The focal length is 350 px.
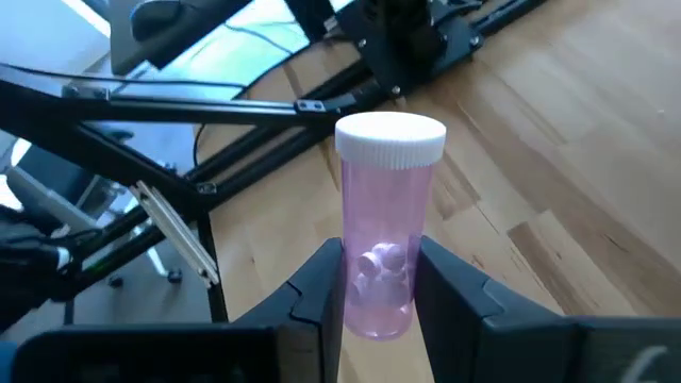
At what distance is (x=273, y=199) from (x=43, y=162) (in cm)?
122.9

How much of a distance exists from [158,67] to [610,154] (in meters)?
0.74

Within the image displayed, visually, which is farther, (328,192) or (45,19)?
(45,19)

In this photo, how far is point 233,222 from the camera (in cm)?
46.0

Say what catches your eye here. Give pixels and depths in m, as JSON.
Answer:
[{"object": "pink medicine bottle", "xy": [380, 230], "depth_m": 0.091}]

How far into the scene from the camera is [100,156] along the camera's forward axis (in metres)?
0.35

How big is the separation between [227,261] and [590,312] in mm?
385

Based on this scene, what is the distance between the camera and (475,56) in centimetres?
42.2

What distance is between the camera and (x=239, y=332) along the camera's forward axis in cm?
3.4

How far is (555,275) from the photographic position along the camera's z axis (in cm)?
29.5

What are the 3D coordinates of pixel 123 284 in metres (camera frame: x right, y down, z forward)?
(-1.099, 0.455, 1.675)

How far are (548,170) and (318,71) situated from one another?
0.34 meters

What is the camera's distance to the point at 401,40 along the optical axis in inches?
16.16

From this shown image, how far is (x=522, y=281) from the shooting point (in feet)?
0.99

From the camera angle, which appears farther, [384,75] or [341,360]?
[384,75]

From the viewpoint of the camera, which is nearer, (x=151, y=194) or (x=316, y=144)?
(x=151, y=194)

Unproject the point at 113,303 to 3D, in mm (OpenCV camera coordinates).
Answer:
(-1136, 542, 1651)

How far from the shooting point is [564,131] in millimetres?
343
